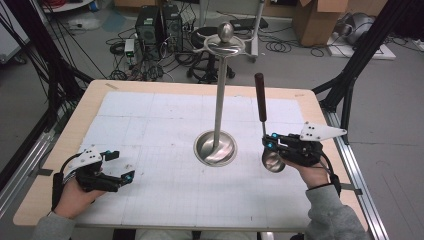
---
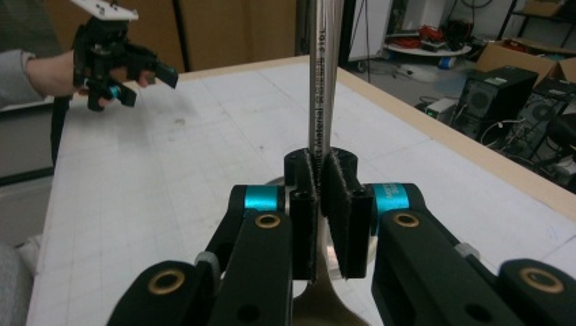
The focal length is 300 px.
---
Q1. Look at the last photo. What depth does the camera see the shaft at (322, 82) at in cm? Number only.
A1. 8.8

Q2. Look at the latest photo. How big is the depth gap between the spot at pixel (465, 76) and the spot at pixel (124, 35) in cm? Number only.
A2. 206.3

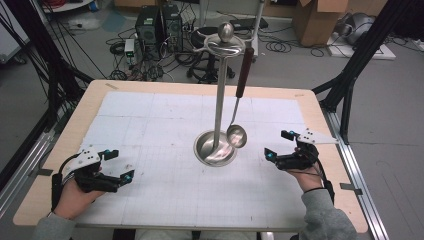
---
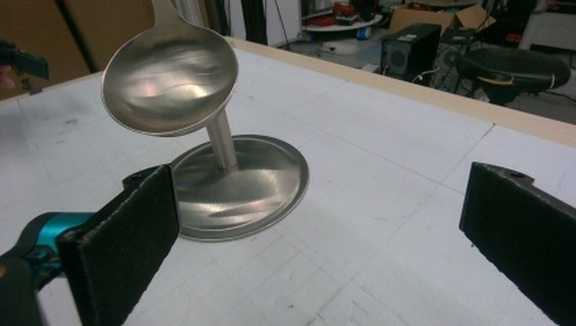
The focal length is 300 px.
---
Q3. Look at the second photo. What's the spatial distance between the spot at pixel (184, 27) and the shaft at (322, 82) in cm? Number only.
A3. 192.6

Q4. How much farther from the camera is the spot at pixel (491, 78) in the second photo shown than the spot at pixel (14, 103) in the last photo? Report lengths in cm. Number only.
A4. 98.0

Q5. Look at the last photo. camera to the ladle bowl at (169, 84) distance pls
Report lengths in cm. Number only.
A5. 22.2

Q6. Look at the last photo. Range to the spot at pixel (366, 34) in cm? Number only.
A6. 272.5

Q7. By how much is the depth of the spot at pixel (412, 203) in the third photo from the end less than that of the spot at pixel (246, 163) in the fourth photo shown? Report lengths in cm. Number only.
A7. 19.8

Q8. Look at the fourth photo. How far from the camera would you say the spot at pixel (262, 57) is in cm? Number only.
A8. 56.4

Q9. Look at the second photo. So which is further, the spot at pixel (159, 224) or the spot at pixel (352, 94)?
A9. spot at pixel (352, 94)

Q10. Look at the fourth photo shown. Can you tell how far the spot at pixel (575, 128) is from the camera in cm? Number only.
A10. 29.8

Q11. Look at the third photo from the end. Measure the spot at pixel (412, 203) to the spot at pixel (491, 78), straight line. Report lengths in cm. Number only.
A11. 175.7

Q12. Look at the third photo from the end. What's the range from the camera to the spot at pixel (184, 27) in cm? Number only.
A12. 173.8

